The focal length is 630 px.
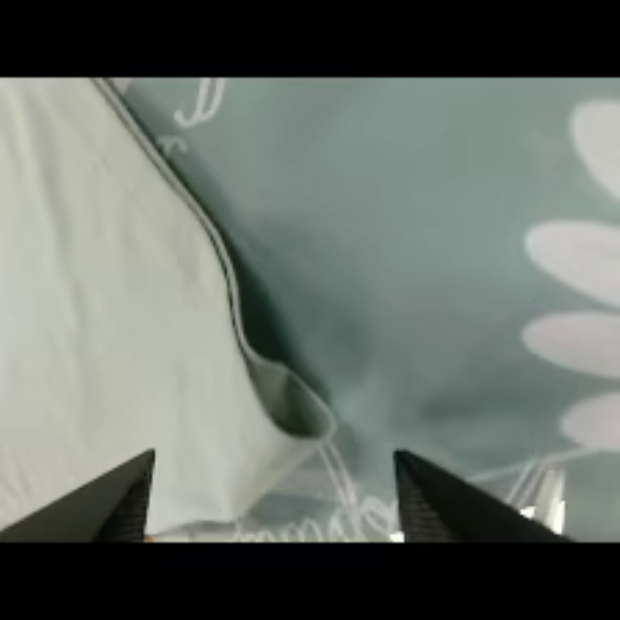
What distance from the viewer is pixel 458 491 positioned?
6.31 inches

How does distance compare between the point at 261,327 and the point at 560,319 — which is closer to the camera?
the point at 560,319

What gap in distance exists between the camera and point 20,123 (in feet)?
0.727

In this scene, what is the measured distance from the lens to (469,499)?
15.5 cm

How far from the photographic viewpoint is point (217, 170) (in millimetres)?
177

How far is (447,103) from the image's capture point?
12.7cm

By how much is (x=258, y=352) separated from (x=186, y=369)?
3.8 cm

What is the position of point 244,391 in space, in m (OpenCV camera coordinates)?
(-0.008, 0.016, 0.217)

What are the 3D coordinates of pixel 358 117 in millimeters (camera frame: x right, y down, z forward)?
(20, -51, 141)

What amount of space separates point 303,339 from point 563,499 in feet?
0.267

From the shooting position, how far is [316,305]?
0.588 ft

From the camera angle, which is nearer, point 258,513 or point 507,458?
point 507,458

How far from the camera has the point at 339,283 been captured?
0.170m

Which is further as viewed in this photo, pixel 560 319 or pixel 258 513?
pixel 258 513

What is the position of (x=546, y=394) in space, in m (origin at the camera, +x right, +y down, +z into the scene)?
(0.064, 0.012, 0.147)

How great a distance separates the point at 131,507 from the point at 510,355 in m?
0.105

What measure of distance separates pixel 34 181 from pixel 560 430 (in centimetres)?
19.5

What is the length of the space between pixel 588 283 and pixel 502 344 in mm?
25

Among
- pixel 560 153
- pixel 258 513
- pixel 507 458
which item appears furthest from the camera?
pixel 258 513

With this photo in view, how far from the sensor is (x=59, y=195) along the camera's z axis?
23.0cm

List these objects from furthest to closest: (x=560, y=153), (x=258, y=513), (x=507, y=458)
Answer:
(x=258, y=513) → (x=507, y=458) → (x=560, y=153)

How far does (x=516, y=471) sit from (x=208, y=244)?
0.107 metres

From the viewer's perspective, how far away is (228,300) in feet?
0.655
